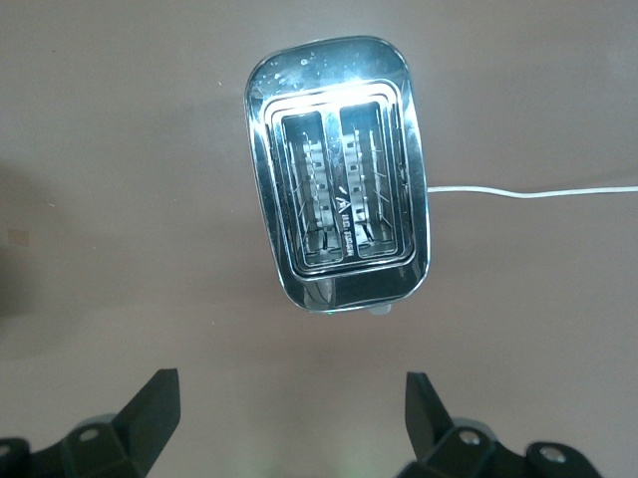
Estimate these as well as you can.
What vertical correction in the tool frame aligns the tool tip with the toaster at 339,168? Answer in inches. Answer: 4.0in up
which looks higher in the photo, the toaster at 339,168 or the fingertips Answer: the toaster at 339,168
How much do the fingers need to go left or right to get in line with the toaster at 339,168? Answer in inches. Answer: 1.2in right
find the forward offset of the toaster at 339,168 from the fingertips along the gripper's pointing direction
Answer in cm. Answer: 20.5cm
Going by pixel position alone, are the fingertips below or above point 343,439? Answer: above
